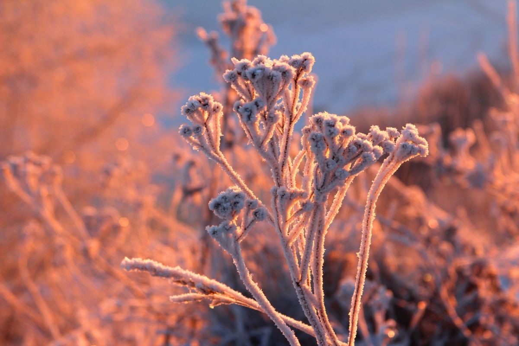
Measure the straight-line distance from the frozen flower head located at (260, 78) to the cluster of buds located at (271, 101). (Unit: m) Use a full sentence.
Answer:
Going straight from the frozen flower head located at (260, 78) to the cluster of buds located at (271, 101) covers 0.014 metres.
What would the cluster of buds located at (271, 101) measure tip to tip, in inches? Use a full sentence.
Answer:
The object referred to as the cluster of buds located at (271, 101) is roughly 2.3 inches long.
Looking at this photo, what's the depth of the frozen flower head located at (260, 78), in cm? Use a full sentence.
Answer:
Looking through the camera, the frozen flower head located at (260, 78) is about 32.0 centimetres away.
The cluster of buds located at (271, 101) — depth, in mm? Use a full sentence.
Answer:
From the lens, the cluster of buds located at (271, 101) is about 328 millimetres away.
